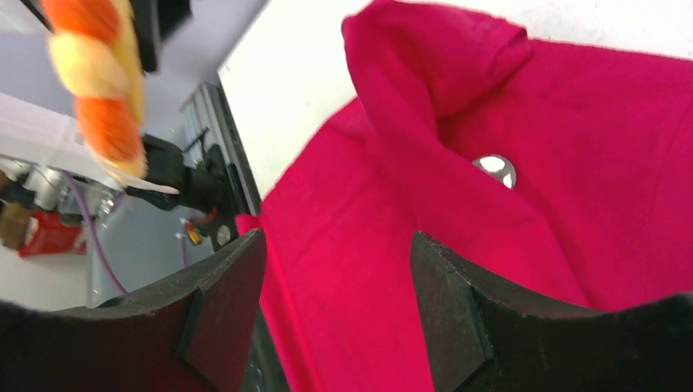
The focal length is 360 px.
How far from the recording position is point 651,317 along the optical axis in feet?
0.12

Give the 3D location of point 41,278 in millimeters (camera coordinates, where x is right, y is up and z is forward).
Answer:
(-1910, -522, 2209)

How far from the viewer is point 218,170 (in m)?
0.59

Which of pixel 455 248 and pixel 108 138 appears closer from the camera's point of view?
pixel 108 138

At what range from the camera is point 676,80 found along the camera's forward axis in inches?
9.57

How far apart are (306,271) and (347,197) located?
0.336ft

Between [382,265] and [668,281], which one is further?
[382,265]

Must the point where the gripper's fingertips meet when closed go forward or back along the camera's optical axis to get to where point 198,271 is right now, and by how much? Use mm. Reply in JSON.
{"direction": "back", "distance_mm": 53}

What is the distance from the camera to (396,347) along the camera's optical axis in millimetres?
327

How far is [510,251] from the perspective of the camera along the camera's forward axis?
10.58 inches

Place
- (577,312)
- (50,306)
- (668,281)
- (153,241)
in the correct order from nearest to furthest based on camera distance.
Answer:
(577,312) → (668,281) → (153,241) → (50,306)

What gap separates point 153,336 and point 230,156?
55.7 centimetres

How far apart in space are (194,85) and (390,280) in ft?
2.02

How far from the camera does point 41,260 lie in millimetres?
2253

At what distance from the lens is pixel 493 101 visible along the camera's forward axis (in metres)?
0.32

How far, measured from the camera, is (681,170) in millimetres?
231

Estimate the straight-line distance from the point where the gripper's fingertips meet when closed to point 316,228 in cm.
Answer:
28.4

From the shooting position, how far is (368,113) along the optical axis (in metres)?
0.28

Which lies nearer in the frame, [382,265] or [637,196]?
[637,196]

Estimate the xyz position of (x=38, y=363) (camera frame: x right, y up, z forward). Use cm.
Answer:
(-3.7, -2.0, 4.2)

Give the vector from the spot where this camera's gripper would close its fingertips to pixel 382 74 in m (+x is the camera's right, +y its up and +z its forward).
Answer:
(0.033, 0.112, 0.126)

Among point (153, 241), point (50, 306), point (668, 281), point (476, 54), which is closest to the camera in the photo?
point (668, 281)

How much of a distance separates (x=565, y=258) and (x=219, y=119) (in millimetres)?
590

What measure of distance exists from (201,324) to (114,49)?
6.6 cm

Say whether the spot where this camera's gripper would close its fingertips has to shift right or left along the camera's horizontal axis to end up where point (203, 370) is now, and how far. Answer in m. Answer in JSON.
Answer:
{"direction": "left", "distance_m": 0.030}

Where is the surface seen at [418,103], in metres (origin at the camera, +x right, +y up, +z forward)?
(0.061, 0.075, 0.287)

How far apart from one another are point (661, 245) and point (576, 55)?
159mm
